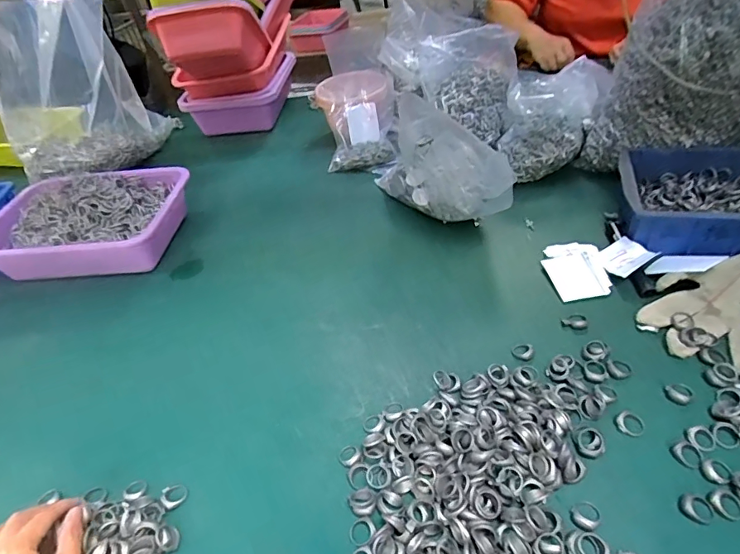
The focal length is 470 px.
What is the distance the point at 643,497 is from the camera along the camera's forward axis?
0.398 m

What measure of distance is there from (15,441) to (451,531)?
0.488 metres

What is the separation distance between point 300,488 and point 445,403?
16.3cm

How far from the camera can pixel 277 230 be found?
0.794 m

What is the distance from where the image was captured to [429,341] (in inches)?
22.17

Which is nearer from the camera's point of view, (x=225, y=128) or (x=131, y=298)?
(x=131, y=298)

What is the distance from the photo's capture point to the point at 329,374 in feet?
1.758

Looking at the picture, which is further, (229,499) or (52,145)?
(52,145)

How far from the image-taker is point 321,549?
39.8 cm

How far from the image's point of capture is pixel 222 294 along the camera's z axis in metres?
0.670

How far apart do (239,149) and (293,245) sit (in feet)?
1.464

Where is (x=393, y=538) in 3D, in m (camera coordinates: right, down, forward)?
(0.020, 0.219, 0.389)

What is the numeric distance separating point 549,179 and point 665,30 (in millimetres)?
261

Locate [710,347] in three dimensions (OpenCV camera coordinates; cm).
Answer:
(36.2, 7.5, 49.5)

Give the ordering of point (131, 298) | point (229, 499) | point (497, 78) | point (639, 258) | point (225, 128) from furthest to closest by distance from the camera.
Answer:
point (225, 128) > point (497, 78) > point (131, 298) > point (639, 258) > point (229, 499)

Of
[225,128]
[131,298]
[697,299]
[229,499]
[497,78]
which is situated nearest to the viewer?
[229,499]

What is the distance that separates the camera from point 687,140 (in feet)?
2.381

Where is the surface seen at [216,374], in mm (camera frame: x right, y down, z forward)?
(-184, 116, 558)

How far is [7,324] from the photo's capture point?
681 millimetres

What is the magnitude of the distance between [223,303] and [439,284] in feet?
0.997

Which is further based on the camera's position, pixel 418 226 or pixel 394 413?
pixel 418 226

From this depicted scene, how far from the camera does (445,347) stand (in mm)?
553

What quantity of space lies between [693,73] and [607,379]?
0.492m
